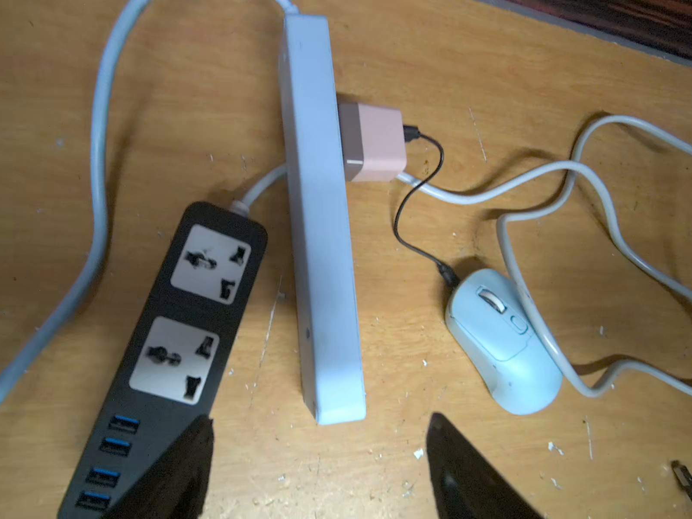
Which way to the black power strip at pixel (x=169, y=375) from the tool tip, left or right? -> Looks like left.
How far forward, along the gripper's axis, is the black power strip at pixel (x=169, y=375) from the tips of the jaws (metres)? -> 0.044 m or so.
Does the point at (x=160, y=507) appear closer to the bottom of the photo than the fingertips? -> Yes.
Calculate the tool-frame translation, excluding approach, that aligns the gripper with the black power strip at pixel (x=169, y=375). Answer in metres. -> Go 0.072 m left and 0.025 m down.
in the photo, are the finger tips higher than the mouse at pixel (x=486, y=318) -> No.
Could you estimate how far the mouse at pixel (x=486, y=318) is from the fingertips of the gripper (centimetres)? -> That's about 16.1 cm.
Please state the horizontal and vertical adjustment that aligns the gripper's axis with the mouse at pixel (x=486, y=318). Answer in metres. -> It's 0.120 m right and 0.035 m down.
